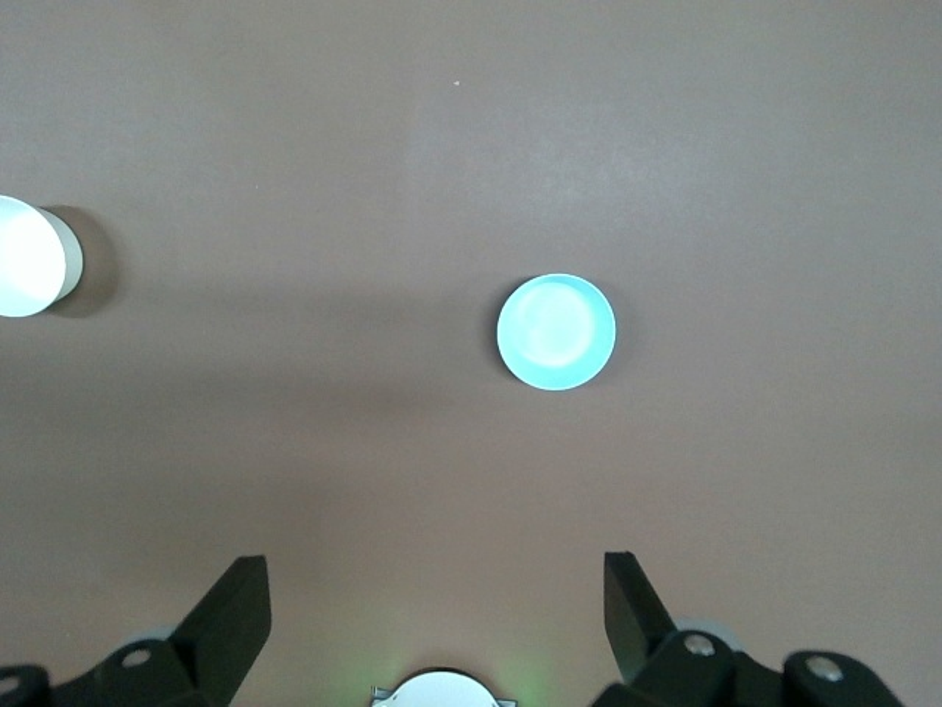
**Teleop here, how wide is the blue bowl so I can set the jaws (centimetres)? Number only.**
12.0

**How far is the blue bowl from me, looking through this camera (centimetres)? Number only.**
60.8

